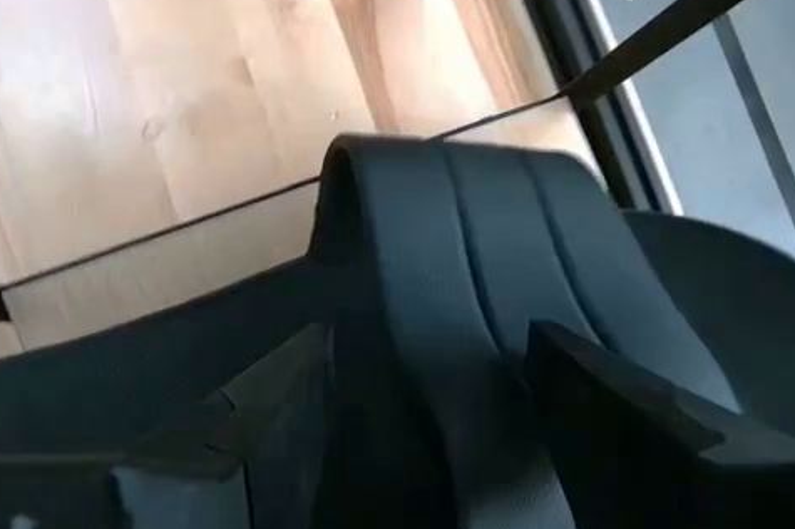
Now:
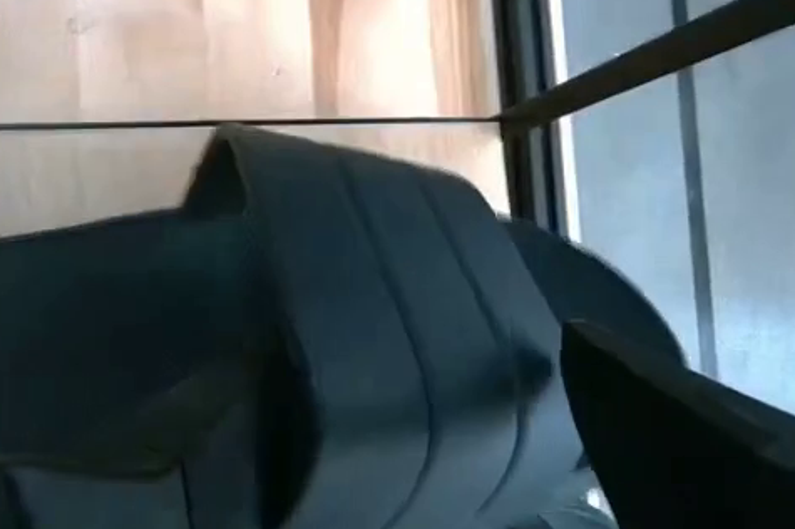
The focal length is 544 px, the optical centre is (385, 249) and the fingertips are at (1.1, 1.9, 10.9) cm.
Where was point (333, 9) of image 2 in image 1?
[369, 38]
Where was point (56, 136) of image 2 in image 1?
[173, 237]
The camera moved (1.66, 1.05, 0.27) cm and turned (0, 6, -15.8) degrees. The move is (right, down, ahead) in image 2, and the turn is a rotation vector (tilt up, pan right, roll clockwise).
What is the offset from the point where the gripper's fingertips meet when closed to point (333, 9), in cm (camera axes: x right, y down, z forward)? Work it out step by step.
In image 1: (369, 38)
Lens distortion: small
Without the rotation = (369, 38) rotated by (0, -6, 15.8) degrees = (371, 33)
Shift in x = 371 - 333 = 38 px
Pixels from centre = 371 - 385 = -14 px
Depth = (focal length × move right - pixels from centre × move ahead) / shift = (544 × 1.66 - (-14) × 0.27) / 38 = (903.04 - (-3.78)) / 38 = 906.82 / 38 = 23.9 cm
Right of the camera = (x - centre x) × depth / focal length = (333 - 385) × 23.9 / 544 = -2.3 cm
Down from the camera = (y - centre y) × depth / focal length = (9 - 249) × 23.9 / 544 = -10.5 cm
Offset = (right, down, depth) - fingertips = (-2.3, -10.5, 23.9) - (1.1, 1.9, 10.9) = (-3.4, -12.4, 13.0) cm
Between the fingers? no
